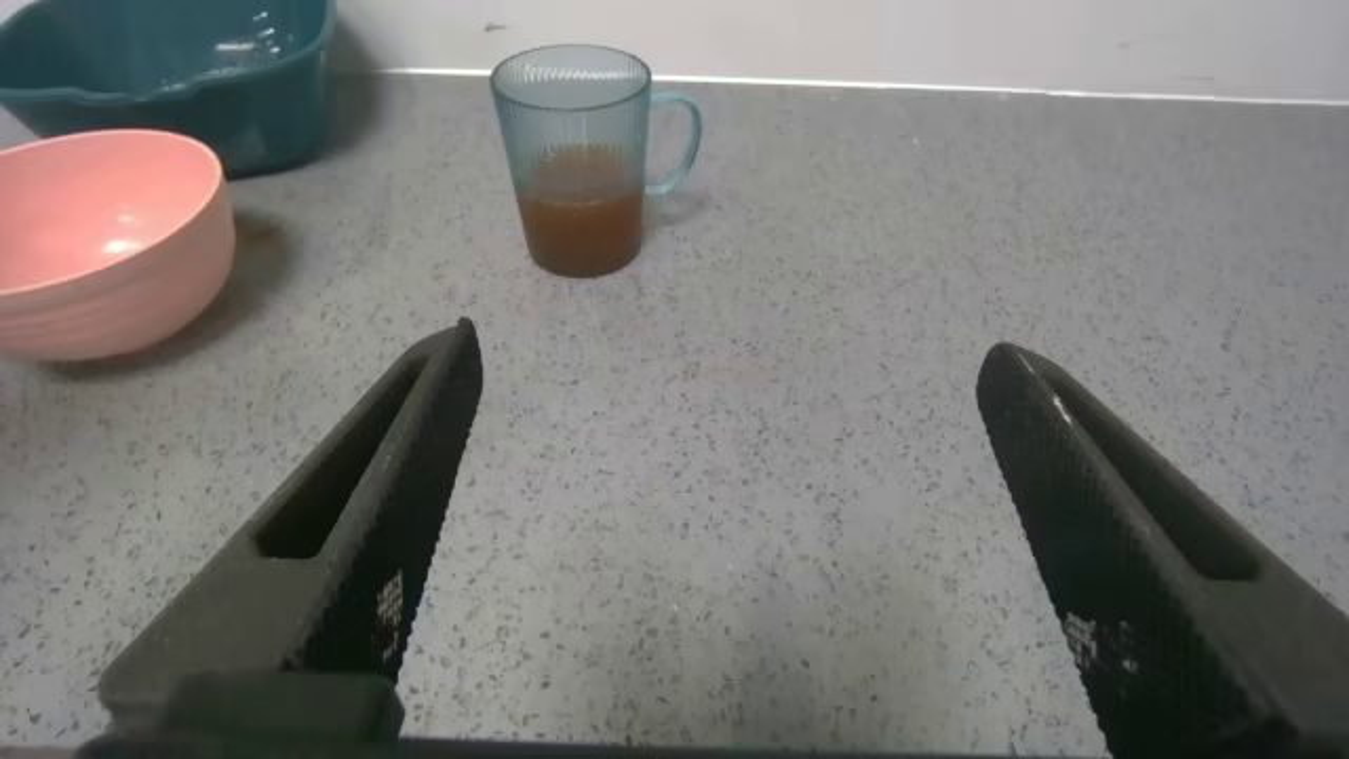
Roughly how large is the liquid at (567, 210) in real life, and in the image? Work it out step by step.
Real span ≈ 6.9 cm
Edge pixels: (521, 210), (641, 210)
Apparent span = 641 − 521 = 120 px
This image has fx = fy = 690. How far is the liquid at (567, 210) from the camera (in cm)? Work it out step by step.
Depth = focal length × real span ÷ apparent span = 690 × 6.9 ÷ 120 = 39.7 cm
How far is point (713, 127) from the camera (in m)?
0.557
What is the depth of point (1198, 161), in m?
0.534
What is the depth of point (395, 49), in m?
0.610
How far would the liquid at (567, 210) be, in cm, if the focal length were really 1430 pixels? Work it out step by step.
Depth = focal length × real span ÷ apparent span = 1430 × 6.9 ÷ 120 = 82.2 cm
